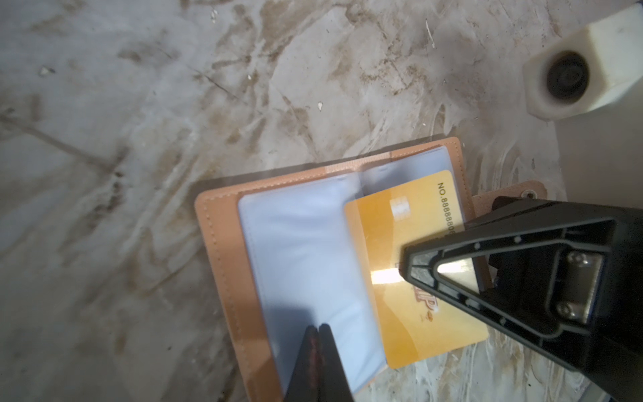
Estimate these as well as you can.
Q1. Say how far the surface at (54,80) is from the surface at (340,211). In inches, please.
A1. 4

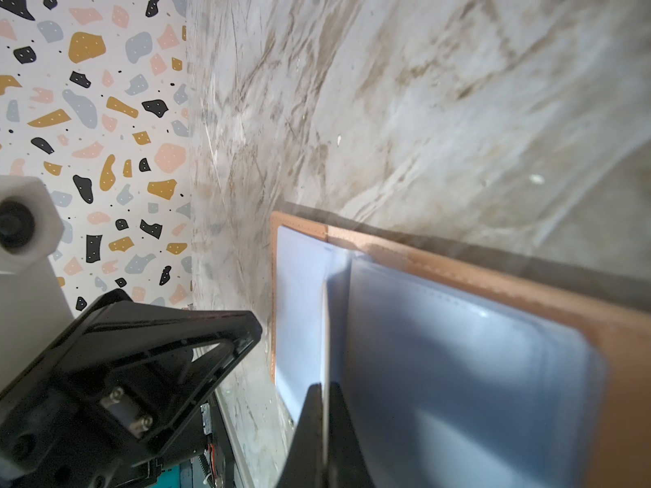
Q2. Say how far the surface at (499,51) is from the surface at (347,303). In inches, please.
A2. 3

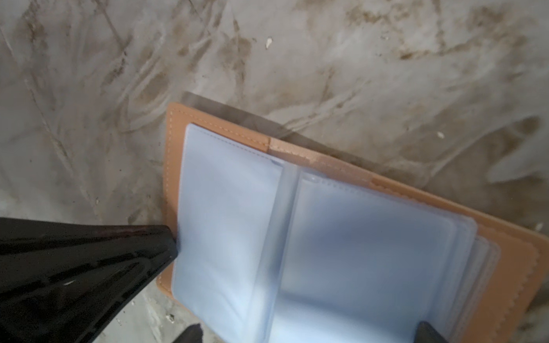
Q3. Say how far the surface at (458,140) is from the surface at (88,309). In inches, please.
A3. 7

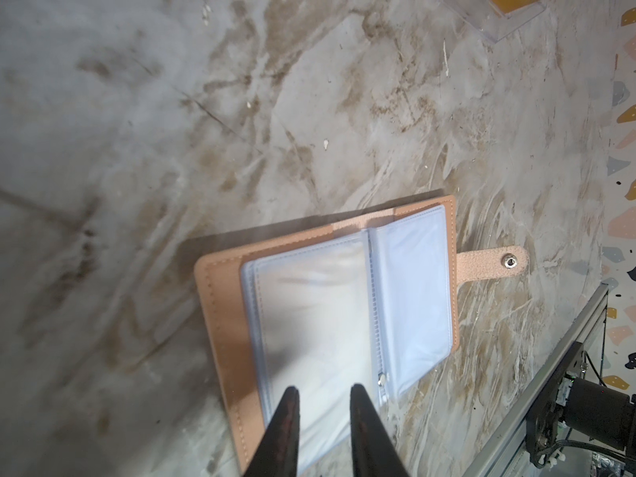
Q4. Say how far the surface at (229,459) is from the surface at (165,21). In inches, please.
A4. 6

